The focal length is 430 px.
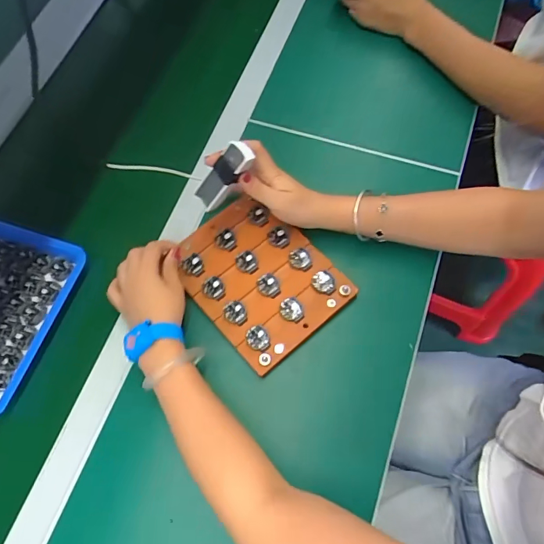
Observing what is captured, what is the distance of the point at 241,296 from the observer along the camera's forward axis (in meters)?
0.498

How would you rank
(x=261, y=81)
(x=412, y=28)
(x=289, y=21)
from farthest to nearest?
1. (x=261, y=81)
2. (x=289, y=21)
3. (x=412, y=28)

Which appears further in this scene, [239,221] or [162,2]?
[162,2]

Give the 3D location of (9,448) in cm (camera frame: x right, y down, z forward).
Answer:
(-42.6, 28.6, 68.8)

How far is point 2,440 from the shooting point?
684mm

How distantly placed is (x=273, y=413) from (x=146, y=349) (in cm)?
16.4

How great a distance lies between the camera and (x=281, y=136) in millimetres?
620

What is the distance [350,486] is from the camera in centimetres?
45.7

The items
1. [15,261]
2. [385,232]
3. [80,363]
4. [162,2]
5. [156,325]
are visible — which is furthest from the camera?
[162,2]

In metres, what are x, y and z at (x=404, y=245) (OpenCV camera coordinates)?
(0.152, -0.030, 0.501)

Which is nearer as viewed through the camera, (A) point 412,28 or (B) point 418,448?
(B) point 418,448

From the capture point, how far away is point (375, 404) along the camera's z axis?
1.613 feet

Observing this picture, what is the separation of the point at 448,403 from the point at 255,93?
0.866 m

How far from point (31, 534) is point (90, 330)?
1.311ft

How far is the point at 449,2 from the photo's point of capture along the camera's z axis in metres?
0.725

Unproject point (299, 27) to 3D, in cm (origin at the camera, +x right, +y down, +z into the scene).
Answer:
(4.2, -38.3, 68.9)

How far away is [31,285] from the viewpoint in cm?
53.0

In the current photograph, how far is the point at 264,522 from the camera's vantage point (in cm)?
29.4

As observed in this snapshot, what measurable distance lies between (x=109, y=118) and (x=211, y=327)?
4.649ft

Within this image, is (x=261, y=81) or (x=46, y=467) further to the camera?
(x=261, y=81)

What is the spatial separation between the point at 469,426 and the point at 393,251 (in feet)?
0.811

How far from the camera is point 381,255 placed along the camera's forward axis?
50.5 cm

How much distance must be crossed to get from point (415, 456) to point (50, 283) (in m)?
0.524
